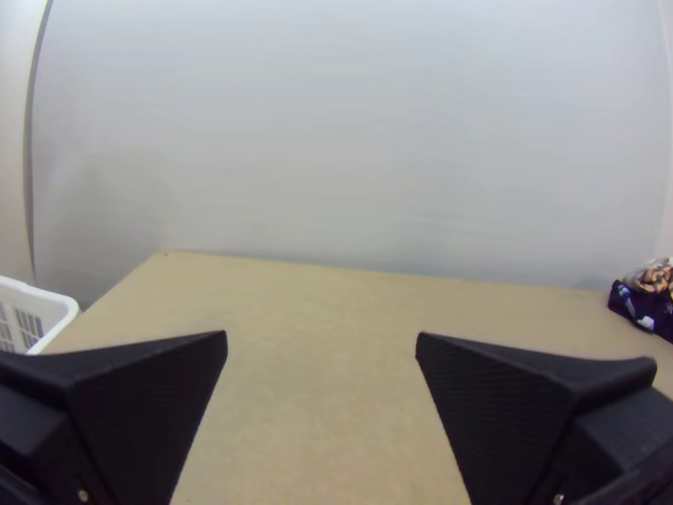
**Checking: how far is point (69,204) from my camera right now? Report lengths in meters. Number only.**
0.494

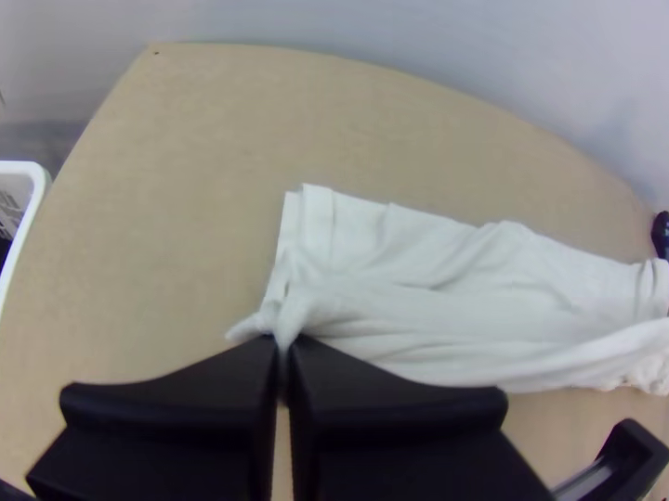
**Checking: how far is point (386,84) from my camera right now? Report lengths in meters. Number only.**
0.350

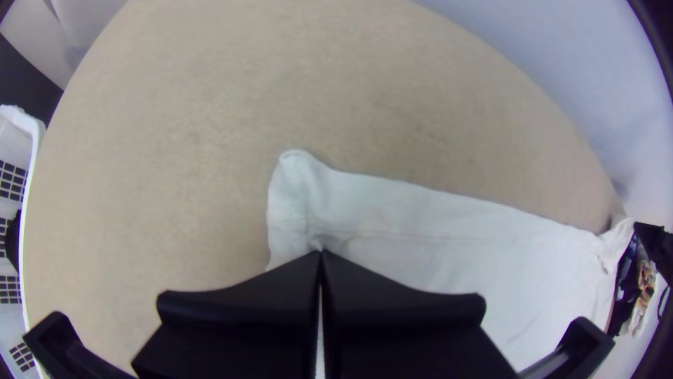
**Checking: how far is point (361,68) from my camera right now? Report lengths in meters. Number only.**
0.139

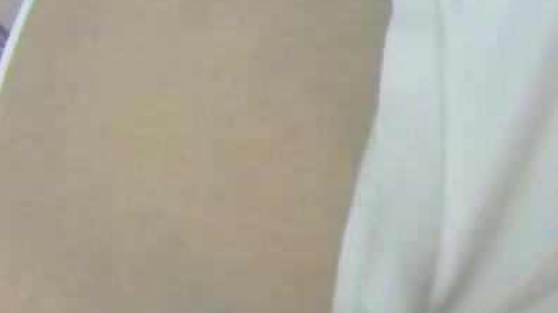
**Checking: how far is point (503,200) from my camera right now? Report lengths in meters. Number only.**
0.162

